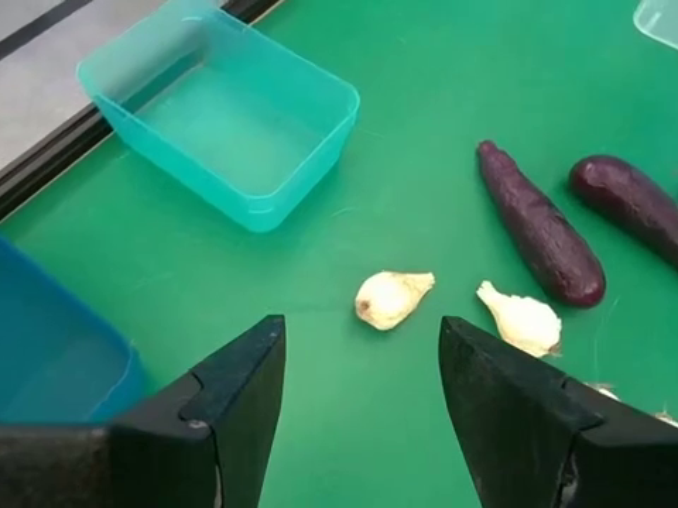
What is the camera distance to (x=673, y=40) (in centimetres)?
50.9

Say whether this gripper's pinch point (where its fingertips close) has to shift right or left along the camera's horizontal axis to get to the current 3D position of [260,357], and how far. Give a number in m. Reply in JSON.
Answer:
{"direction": "left", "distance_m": 0.019}

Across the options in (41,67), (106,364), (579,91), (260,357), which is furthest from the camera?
(41,67)

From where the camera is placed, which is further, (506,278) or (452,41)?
(452,41)

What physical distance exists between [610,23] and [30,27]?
5.446 ft

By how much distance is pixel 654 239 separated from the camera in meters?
0.374

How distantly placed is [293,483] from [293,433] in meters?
0.029

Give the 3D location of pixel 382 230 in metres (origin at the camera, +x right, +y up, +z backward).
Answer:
(0.034, 0.018, -0.369)

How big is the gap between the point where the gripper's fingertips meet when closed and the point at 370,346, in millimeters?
222

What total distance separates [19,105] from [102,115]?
1.243 meters

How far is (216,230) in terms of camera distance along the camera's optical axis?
34.9 centimetres

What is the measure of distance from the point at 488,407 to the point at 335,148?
29.9 cm

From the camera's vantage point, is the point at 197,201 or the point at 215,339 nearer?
the point at 215,339

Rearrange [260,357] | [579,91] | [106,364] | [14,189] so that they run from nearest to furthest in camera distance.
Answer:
1. [260,357]
2. [106,364]
3. [14,189]
4. [579,91]

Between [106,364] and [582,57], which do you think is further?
[582,57]

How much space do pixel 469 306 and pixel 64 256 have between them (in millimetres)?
303

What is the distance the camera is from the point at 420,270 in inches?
14.08

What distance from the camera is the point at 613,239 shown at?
0.392m

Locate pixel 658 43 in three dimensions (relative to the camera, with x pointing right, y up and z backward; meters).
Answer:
(0.349, 0.231, -0.513)

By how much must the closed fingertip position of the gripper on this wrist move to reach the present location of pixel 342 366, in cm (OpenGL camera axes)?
(-0.4, -5.8, -20.8)

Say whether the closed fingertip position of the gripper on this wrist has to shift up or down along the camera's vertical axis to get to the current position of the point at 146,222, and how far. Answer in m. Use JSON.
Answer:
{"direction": "up", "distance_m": 0.044}

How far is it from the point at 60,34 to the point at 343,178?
1524 millimetres

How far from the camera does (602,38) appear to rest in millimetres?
506

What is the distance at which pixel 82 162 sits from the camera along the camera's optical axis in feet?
1.180

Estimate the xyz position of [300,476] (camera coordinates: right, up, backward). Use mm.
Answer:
(-25, -139, -283)

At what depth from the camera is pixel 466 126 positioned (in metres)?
0.428

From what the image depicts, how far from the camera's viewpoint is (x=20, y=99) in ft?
4.282
